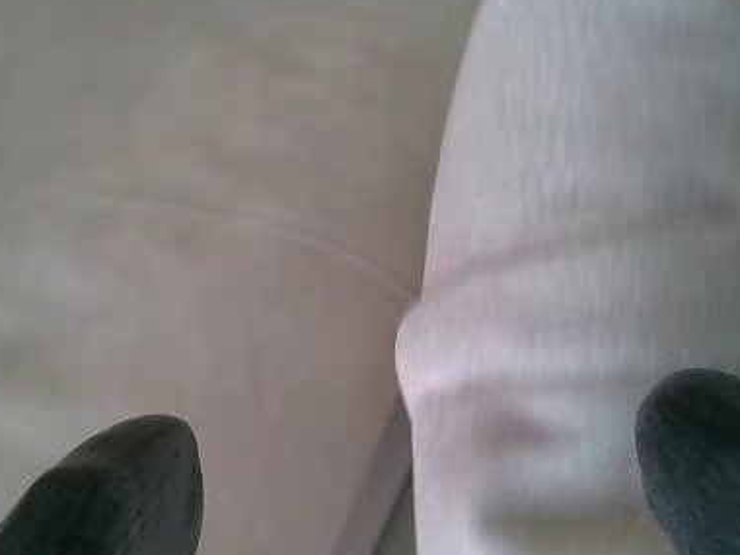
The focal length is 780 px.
### Which of the two, the spot at pixel (594,407) or the spot at pixel (213,252), is further from the camera?
spot at pixel (213,252)

### For this image, determine the depth of the spot at pixel (400,71). [cm] Just the number.
44.9

### Give me the depth of the spot at pixel (22,295). [cm] Just the number.
43.9

### Range to the spot at pixel (195,189)? [cm] Just the number.
43.8

### What's the camera depth reading for the spot at pixel (343,503)? [cm] Just the number.
35.0

### Please report the distance between the lens and the spot at pixel (388,174). [cm] Just the number.
41.7

